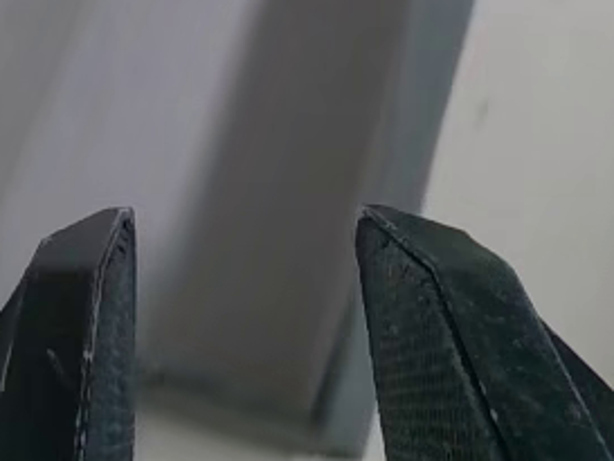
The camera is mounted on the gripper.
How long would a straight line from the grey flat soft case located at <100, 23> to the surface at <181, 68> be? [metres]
~0.016 m
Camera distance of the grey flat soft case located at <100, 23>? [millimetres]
~144 mm
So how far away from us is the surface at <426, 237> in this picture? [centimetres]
~8.7 cm
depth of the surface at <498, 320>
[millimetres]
~74 mm
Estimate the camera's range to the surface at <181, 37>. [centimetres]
~14.7 cm
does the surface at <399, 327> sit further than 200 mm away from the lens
no
